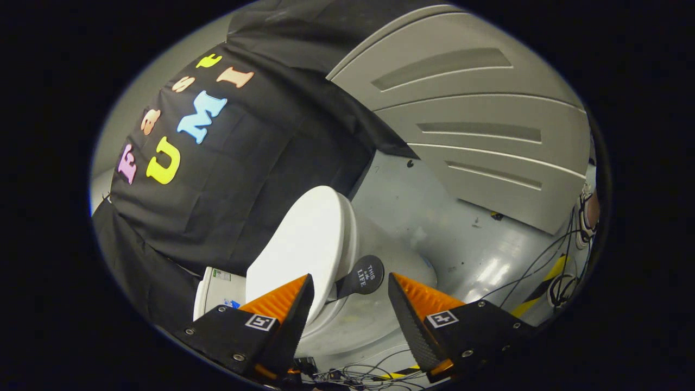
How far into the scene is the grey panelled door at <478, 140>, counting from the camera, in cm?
It's 21.2 centimeters away.
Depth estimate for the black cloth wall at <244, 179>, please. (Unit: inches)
It's roughly 36.2 inches from the lens.
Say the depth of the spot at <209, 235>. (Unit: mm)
It's roughly 831 millimeters from the lens.
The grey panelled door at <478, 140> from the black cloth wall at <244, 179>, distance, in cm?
Around 110.7 centimeters.
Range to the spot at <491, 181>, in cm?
It's about 27.8 centimeters away.
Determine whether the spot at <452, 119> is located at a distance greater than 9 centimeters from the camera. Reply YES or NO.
YES
